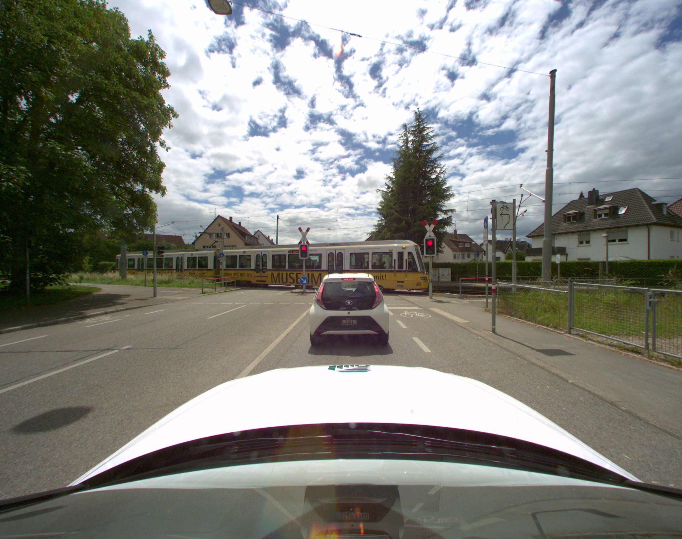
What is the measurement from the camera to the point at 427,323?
7159 mm

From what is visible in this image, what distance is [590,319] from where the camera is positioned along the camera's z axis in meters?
6.51

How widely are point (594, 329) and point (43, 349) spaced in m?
11.7

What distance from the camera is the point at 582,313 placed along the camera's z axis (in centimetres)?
640

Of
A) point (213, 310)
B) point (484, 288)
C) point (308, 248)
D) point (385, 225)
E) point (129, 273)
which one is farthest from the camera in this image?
point (129, 273)

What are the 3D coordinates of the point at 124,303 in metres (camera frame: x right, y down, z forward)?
(-10.21, 1.63, 11.77)

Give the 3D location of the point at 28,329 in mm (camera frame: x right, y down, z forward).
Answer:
(-9004, 1715, 7240)

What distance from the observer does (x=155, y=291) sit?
57.5ft

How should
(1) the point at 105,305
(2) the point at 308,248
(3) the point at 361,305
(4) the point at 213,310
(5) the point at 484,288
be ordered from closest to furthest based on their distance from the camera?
(3) the point at 361,305 < (4) the point at 213,310 < (1) the point at 105,305 < (2) the point at 308,248 < (5) the point at 484,288

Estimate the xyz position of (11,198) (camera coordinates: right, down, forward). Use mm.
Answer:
(-10435, -2148, 7976)

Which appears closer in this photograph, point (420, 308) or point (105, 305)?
point (420, 308)

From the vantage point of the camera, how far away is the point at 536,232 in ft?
118

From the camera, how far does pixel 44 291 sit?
526 inches

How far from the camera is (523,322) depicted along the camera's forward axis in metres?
6.82

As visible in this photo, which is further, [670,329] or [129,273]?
[129,273]

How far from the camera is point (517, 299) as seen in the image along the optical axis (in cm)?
804

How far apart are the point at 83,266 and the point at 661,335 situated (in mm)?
26529

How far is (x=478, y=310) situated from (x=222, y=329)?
8.22 m

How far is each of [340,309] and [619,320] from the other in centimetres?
737

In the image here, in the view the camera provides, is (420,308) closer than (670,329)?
No

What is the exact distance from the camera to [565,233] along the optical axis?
107 ft

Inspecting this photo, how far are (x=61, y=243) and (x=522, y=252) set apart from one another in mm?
74800

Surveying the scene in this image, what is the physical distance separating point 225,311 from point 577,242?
4027 centimetres
